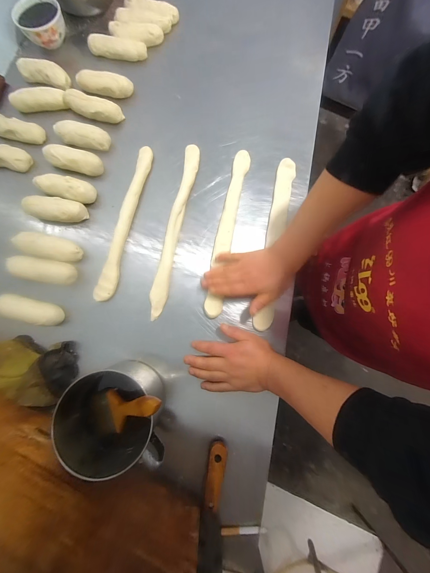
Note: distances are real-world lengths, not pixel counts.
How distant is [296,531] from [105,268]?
1213 millimetres

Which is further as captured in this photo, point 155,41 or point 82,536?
point 155,41

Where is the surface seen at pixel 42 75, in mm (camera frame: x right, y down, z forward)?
(-424, -520, 529)

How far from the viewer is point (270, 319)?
17.88 inches

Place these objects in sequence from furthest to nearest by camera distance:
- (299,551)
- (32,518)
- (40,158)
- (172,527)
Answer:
(299,551)
(40,158)
(172,527)
(32,518)

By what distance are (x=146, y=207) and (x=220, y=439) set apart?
0.479 meters

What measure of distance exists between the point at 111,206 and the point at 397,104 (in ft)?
1.605

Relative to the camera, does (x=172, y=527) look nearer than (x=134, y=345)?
Yes

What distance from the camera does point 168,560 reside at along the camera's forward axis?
0.936ft

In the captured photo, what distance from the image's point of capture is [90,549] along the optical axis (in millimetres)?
261

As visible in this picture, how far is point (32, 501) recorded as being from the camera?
27.5cm

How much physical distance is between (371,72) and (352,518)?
88.64 inches

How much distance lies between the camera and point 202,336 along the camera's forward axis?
1.505 ft

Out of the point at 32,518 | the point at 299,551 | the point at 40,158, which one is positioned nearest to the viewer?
the point at 32,518

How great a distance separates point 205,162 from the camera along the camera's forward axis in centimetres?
51.3

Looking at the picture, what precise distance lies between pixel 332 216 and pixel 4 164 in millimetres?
690

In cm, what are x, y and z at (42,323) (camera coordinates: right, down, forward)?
(-32.1, 6.6, 42.4)

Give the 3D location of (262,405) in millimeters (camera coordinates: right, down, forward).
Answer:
(125, 307, 612)

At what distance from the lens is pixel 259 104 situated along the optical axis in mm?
537

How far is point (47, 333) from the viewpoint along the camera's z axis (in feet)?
1.515

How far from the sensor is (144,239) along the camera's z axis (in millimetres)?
474

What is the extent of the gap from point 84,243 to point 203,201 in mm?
273

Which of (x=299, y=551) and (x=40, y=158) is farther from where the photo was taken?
(x=299, y=551)
